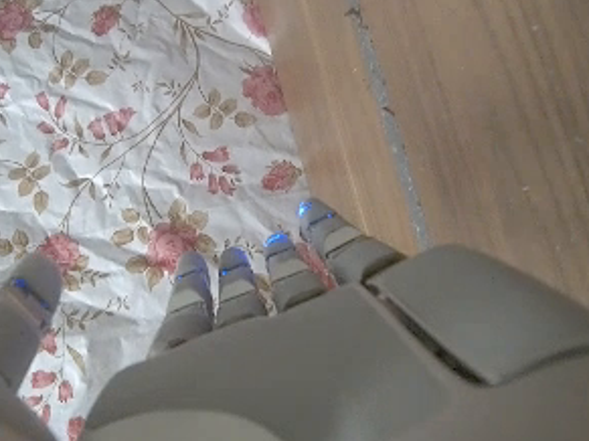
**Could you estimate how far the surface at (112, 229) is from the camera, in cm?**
Looks like 47.6 centimeters.

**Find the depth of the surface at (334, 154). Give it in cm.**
The camera is 39.8 centimeters from the surface at (334, 154).

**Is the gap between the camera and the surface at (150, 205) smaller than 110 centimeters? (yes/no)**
yes

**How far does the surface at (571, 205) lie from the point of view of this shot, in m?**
About 0.164 meters from the camera.

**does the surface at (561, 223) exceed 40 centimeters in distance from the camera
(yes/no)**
no

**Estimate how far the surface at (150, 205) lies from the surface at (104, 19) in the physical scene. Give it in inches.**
approx 8.9 inches

